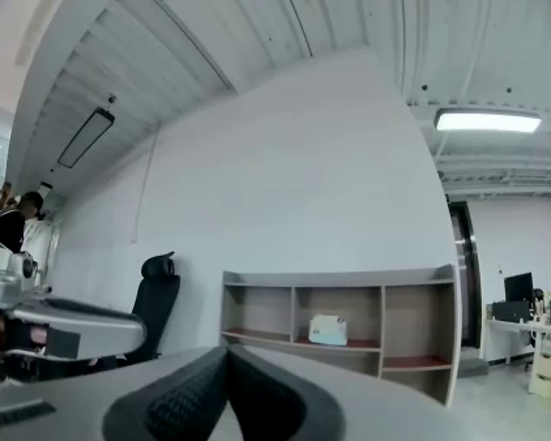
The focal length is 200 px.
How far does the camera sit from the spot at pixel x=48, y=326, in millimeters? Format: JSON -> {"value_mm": 57}
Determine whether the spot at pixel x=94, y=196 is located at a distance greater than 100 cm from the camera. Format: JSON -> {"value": true}
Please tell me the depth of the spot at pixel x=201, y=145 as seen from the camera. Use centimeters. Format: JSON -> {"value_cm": 137.1}
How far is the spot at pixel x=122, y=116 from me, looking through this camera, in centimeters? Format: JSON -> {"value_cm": 157.9}
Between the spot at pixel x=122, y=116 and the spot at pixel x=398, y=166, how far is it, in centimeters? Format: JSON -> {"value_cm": 237.2}
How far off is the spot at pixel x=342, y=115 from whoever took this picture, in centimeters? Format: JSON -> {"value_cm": 104.9}
